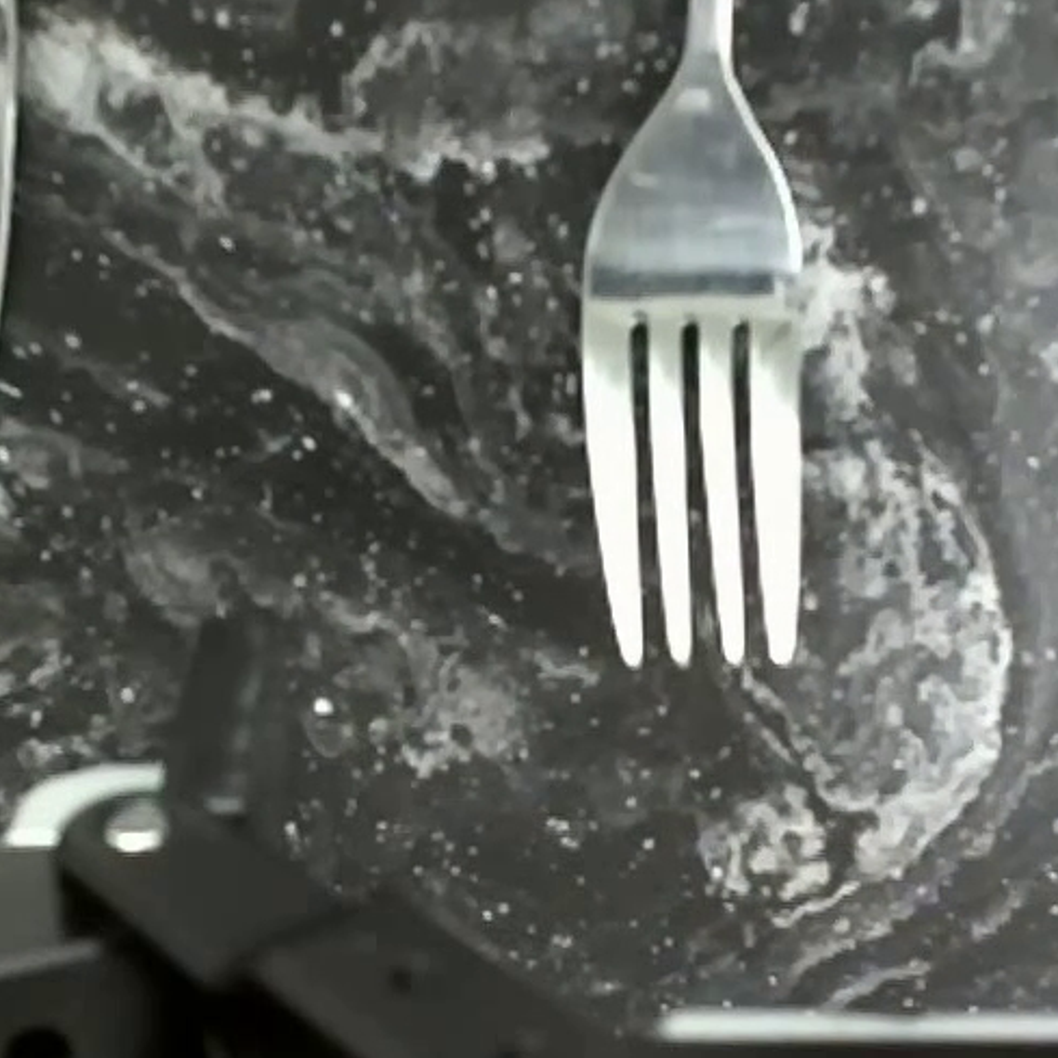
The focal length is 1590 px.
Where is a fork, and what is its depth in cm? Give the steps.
Position in the image: (695, 258)
Opposite edges: (602, 201), (790, 201)
Size in pixels = 790 − 602 = 188 px
Actual size ≈ 2.3 cm
Distance from the camera = focal length × actual size ÷ size in pixels = 1590 × 2.3 ÷ 188 = 19.5 cm
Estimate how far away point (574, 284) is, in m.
0.20
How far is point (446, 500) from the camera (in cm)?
20.4
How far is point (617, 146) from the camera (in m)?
0.19
